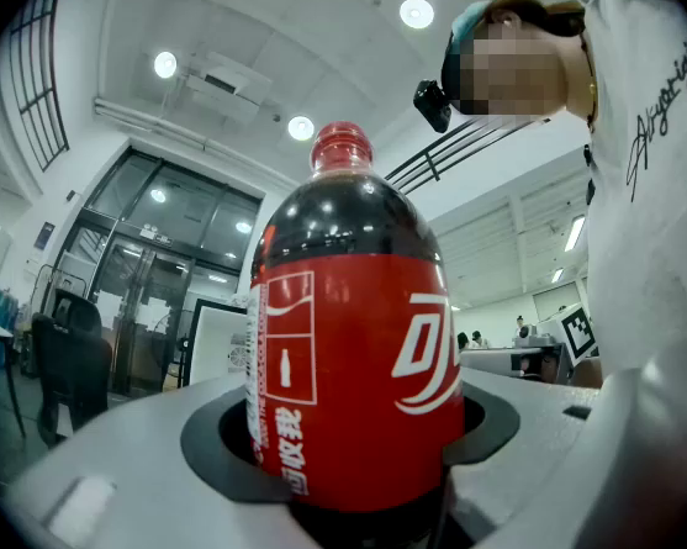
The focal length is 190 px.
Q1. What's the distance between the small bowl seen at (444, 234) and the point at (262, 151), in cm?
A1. not in view

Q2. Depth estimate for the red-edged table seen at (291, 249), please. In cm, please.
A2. not found

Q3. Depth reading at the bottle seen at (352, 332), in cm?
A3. 5 cm

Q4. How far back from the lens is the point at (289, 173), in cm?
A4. 386 cm

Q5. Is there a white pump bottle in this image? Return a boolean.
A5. false

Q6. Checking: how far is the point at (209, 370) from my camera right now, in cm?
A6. 65 cm

